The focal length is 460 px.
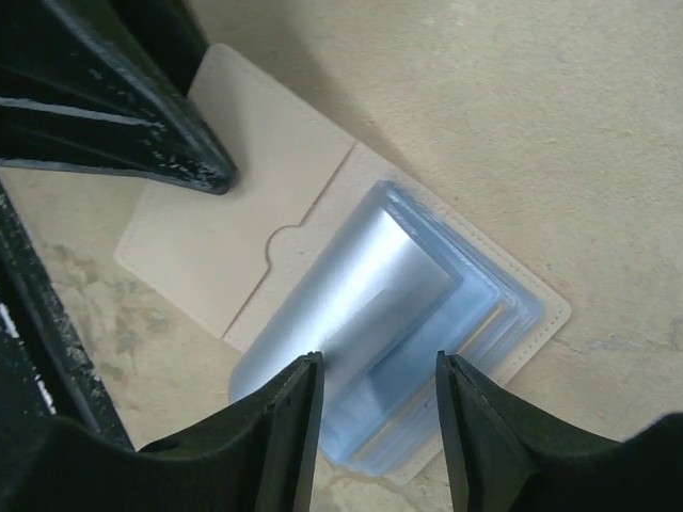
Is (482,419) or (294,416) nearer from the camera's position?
(482,419)

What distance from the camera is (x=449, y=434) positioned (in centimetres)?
12.4

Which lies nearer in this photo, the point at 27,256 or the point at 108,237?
the point at 108,237

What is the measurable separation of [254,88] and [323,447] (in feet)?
0.442

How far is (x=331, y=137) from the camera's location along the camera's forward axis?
175mm

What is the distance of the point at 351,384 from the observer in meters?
0.166

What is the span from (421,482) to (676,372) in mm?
110

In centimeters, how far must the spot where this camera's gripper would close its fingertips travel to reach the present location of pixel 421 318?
2.5

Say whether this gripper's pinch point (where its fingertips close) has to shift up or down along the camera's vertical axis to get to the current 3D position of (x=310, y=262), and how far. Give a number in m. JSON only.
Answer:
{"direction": "up", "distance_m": 0.035}

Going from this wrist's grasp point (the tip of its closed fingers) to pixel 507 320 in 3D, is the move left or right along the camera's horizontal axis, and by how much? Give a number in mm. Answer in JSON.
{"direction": "right", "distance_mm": 47}

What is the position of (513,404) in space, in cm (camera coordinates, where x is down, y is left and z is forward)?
(3.0, -3.5, 9.1)

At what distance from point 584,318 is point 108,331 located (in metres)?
0.221

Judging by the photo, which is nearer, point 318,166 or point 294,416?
point 294,416

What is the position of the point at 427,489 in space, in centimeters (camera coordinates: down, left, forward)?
(10.0, -3.7, 19.4)

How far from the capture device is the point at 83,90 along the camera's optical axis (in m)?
0.141

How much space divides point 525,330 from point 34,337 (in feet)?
0.828

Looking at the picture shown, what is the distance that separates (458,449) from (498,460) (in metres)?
0.042

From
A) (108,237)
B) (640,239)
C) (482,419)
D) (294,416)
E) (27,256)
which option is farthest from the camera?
(27,256)

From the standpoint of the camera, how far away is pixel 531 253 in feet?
0.538

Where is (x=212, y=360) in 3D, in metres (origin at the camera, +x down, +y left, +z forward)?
(0.049, 0.060, 0.223)

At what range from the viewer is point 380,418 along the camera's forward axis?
168 mm

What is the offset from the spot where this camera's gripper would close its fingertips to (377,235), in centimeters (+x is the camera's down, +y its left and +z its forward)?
(-4.5, 0.0, 1.2)

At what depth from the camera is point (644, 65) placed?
0.142 metres

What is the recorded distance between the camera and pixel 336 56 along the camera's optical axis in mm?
178

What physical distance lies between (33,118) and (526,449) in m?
0.162

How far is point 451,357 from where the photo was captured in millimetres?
132

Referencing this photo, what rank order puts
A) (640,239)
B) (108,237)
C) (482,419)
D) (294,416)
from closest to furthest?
(482,419)
(294,416)
(640,239)
(108,237)
